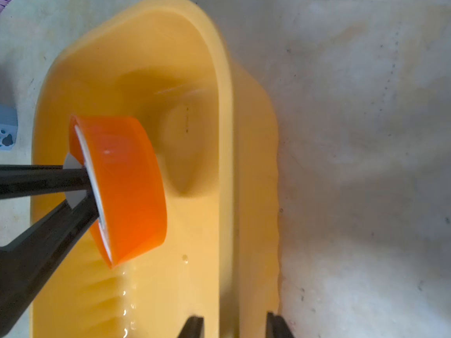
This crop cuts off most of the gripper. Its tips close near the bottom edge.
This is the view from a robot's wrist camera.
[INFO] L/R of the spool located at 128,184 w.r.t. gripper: left
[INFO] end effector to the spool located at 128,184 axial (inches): 2
